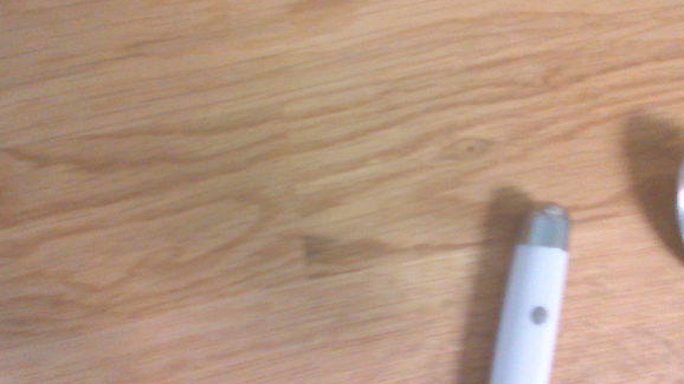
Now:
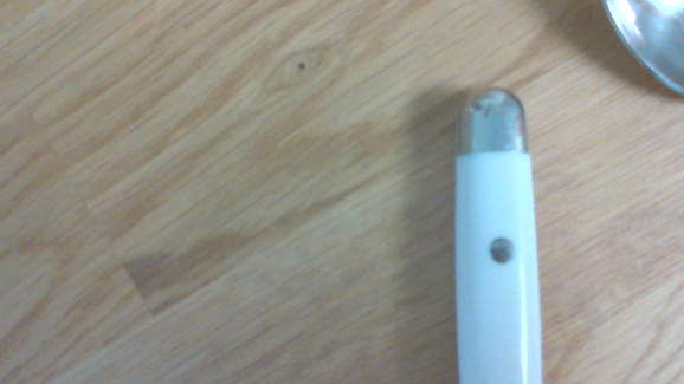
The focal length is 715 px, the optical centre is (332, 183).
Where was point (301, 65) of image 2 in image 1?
[470, 148]
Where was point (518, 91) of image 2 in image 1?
[596, 221]
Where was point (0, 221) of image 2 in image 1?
[231, 172]
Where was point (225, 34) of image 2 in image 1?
[428, 106]
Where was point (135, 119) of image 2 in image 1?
[348, 139]
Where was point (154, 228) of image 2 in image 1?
[333, 219]
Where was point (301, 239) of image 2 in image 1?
[426, 265]
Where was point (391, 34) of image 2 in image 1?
[534, 152]
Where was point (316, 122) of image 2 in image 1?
[465, 190]
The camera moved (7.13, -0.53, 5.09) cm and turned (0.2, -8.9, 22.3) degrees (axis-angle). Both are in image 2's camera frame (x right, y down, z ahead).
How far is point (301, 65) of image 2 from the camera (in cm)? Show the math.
In image 1: (470, 148)
Lens distortion: small
Corrected for the turn = (470, 148) rotated by (-0.2, 8.9, -22.3) degrees = (562, 75)
Shift in x = 562 - 301 = 261 px
Pixels from centre = 562 - 332 = 230 px
Depth = (focal length * move right - pixels from centre * move ahead) / shift = (715 * 7.13 - 230 * 5.09) / 261 = (5097.95 - 1170.7) / 261 = 3927.25 / 261 = 15.0 cm
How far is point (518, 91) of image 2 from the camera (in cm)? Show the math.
In image 1: (596, 221)
Lens distortion: small
Corrected for the turn = (596, 221) rotated by (-0.2, 8.9, -22.3) degrees = (723, 93)
Shift in x = 723 - 518 = 205 px
Pixels from centre = 723 - 332 = 391 px
Depth = (focal length * move right - pixels from centre * move ahead) / shift = (715 * 7.13 - 391 * 5.09) / 205 = (5097.95 - 1990.19) / 205 = 3107.76 / 205 = 15.2 cm
